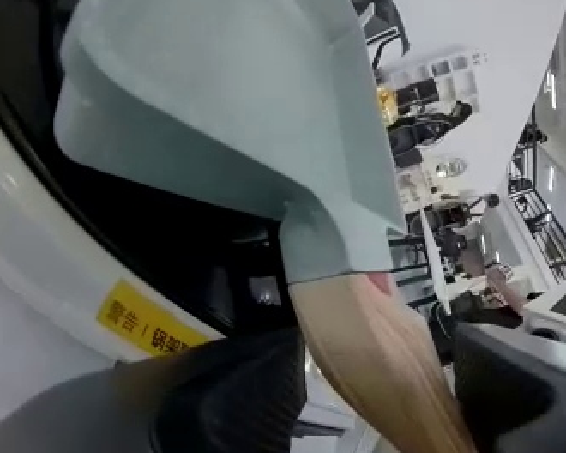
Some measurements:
- Distance of the spot at (513,48) from the lens? In feet, please. Round it.
- approximately 7 feet
- Next, the distance between the spot at (397,52) and the spot at (467,132). In feet, please. Round it.
- approximately 7 feet
- Could you estimate how far the spot at (527,71) is from the camera? In feet, please. Round it.
- approximately 7 feet
